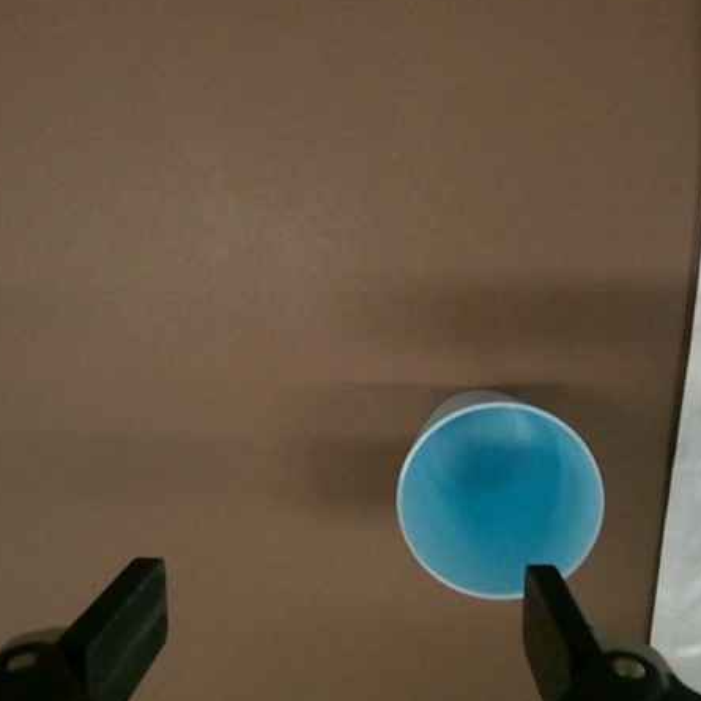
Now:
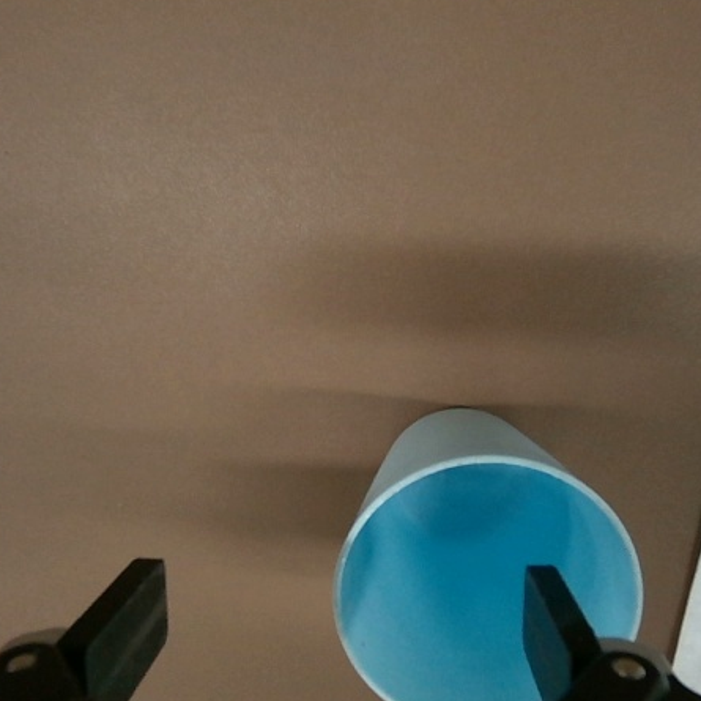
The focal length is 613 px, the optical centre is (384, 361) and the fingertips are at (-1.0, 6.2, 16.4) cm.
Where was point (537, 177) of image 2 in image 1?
[520, 217]
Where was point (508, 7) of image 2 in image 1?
[490, 100]
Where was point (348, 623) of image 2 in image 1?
[407, 528]
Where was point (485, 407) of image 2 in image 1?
[497, 387]
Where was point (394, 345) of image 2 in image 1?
[424, 347]
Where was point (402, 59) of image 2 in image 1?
[416, 142]
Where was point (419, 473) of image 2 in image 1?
[448, 419]
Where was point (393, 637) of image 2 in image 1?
[438, 545]
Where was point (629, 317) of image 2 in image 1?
[597, 314]
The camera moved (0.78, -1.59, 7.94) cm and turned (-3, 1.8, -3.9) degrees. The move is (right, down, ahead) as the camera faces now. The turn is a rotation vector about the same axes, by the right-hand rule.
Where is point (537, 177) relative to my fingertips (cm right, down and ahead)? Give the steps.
In image 1: (520, 217)
Lens distortion: small
With the camera's turn undone = (520, 217) rotated by (3, -1.8, 3.9) degrees = (512, 193)
Shift in x = 512 - 537 = -25 px
Pixels from centre = 512 - 384 = 128 px
Depth = (focal length * move right - pixels from centre * move ahead) / shift = (613 * 0.78 - 128 * 7.94) / (-25) = (478.14 - 1016.32) / (-25) = -538.18 / (-25) = 21.5 cm
Right of the camera = (x - centre x) * depth / focal length = (537 - 384) * 21.5 / 613 = 5.4 cm
Down from the camera = (y - centre y) * depth / focal length = (177 - 361) * 21.5 / 613 = -6.5 cm
Offset = (right, down, depth) - fingertips = (5.4, -6.5, 21.5) - (-1.0, 6.2, 16.4) = (6.4, -12.7, 5.1) cm
Would the fingertips close on that exact spot? no
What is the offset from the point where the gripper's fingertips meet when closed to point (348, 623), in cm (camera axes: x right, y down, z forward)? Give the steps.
In image 1: (407, 528)
Lens distortion: small
With the camera's turn undone = (407, 528) rotated by (3, -1.8, 3.9) degrees = (377, 494)
Shift in y = 494 - 623 = -129 px
Pixels from centre = 494 - 361 = 133 px
Depth = (focal length * move down - pixels from centre * move ahead) / shift = (613 * (-1.59) - 133 * 7.94) / (-129) = (-974.67 - 1056.02) / (-129) = -2030.69 / (-129) = 15.7 cm
Right of the camera = (x - centre x) * depth / focal length = (348 - 384) * 15.7 / 613 = -0.9 cm
Down from the camera = (y - centre y) * depth / focal length = (623 - 361) * 15.7 / 613 = 6.7 cm
Offset = (right, down, depth) - fingertips = (-0.9, 6.7, 15.7) - (-1.0, 6.2, 16.4) = (0.1, 0.5, -0.7) cm
Would the fingertips close on that exact spot? yes
